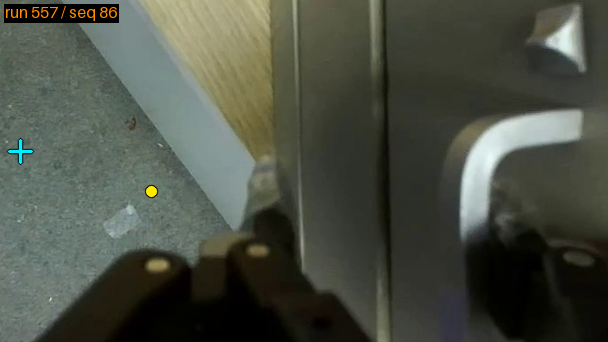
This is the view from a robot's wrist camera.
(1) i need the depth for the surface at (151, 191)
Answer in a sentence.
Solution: From where the picture was taken, the surface at (151, 191) is about 50.2 inches away.
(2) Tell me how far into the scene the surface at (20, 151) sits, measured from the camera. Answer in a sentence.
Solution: The depth at the surface at (20, 151) is 46.1 inches.
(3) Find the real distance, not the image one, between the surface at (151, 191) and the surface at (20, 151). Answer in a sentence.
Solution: The surface at (151, 191) and the surface at (20, 151) are 10.0 inches apart.
